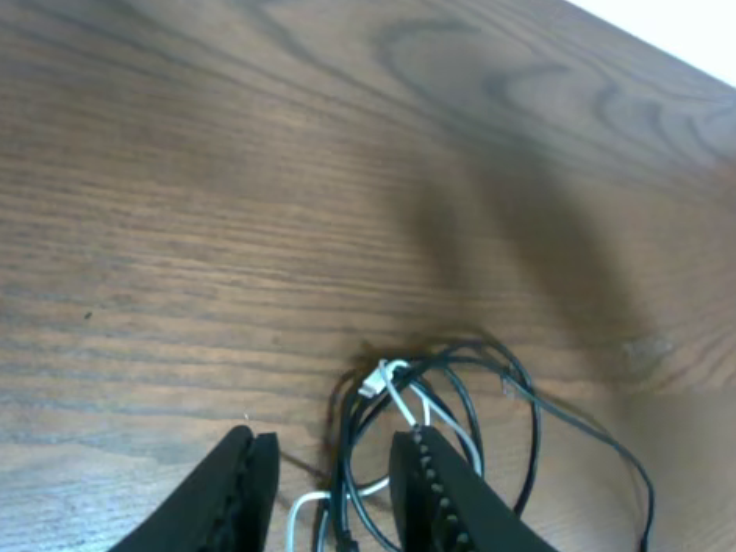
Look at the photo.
What is the depth value of pixel <707, 471>, in metres? Round it. Tell me briefly.
Answer: It's about 0.52 m away.
Say whether pixel <424, 60> is located less than 0.73 m from the camera that shot this. Answer yes or no.
Answer: yes
Who's farther from the camera here, pixel <702, 161> or pixel <411, 387>? Tell me briefly.
Answer: Pixel <702, 161> is further.
What is the depth value of pixel <655, 462>, in metres? Round it. Tell me briefly.
Answer: 0.47 m or so.
Could you work out the distance between pixel <263, 235> and pixel <655, 462>, in metres? Round it. Tell me briefly.
Answer: Best guess: 0.42 m.
How far back from the lens is pixel <263, 235>, in metres? Round it. Tell me briefly.
Answer: Pixel <263, 235> sits about 0.27 m away.
distance camera pixel <225, 454>
Report lengths in metres. Round it. Tell me briefly.
Answer: Close to 0.08 m.
